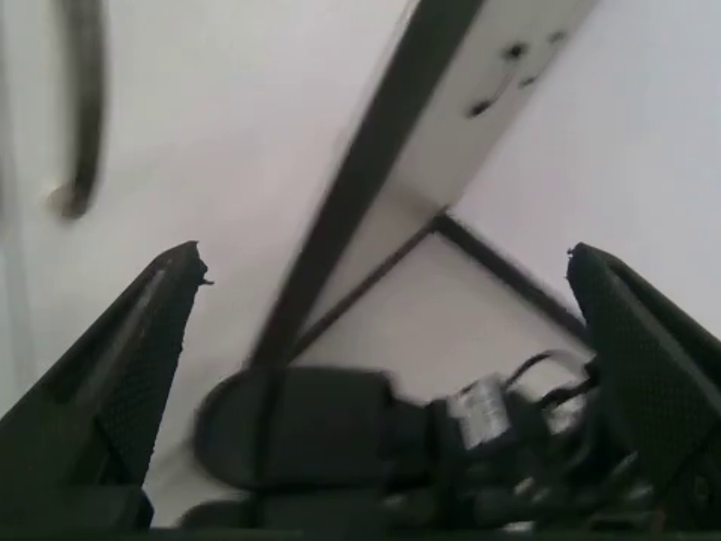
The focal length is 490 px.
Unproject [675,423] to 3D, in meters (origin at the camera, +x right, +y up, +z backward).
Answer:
(0.056, -0.027, -0.089)

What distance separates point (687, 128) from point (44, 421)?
1028 millimetres

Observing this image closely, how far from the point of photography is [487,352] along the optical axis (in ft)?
3.571

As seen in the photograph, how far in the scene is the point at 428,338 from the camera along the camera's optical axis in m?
1.077

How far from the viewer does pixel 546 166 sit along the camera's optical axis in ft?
3.280

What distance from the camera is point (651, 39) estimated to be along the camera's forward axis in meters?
0.821

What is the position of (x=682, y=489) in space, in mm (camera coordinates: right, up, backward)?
(56, -38, -87)

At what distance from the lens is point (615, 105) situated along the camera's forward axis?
0.901 m

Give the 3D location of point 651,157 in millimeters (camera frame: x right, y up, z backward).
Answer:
(523, 205, -905)

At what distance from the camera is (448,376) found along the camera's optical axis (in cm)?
104.9

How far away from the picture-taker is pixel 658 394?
3.70 inches

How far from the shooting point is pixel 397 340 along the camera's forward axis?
1.075m

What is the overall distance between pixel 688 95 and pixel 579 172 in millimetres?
212

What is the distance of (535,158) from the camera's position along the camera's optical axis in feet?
3.278
